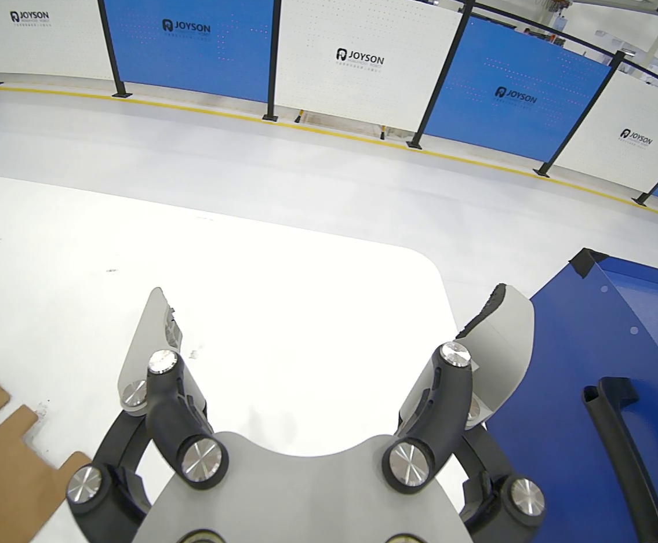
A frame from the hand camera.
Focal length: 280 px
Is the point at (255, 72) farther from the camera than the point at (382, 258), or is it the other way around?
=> The point at (255, 72)
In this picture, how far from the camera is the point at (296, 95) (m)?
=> 2.40 meters
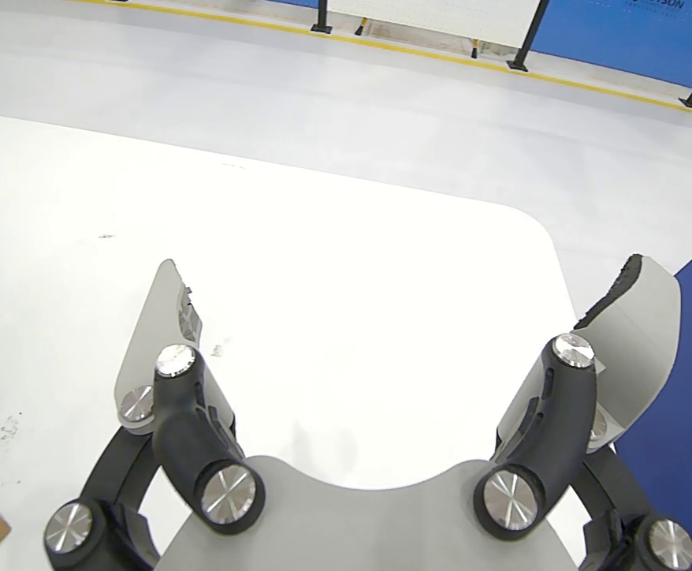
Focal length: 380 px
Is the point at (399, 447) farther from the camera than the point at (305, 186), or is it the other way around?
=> The point at (305, 186)
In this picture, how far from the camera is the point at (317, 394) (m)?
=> 0.28 meters
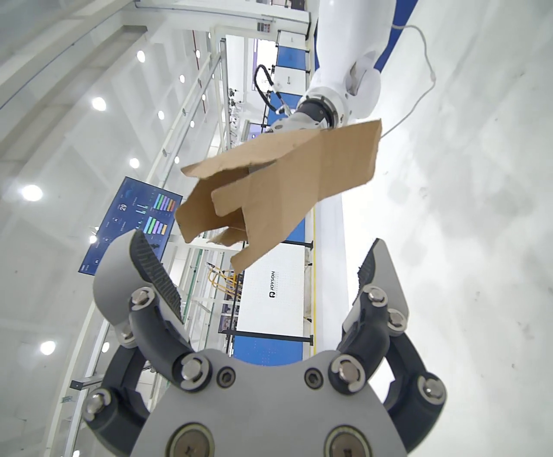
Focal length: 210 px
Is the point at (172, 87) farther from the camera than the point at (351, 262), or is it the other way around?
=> The point at (172, 87)
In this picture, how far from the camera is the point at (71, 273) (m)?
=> 4.11 meters
